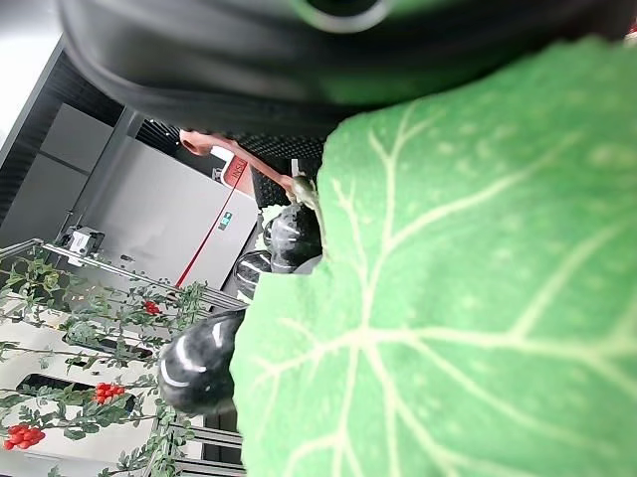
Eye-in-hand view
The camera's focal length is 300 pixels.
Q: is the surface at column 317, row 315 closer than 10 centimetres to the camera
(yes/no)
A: Yes.
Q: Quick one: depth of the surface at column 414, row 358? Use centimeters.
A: 5.0 centimetres.
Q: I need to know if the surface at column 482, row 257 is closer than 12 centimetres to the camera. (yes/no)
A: Yes.
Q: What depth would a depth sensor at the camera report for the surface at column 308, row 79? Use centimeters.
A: 5.2 centimetres.
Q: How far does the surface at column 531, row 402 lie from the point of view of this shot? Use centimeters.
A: 4.3 centimetres.
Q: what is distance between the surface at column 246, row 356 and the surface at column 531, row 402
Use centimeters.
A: 5.5 centimetres.
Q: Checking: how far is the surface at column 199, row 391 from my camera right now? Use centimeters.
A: 7.6 centimetres.
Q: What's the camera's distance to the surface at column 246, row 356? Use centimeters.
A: 6.9 centimetres.
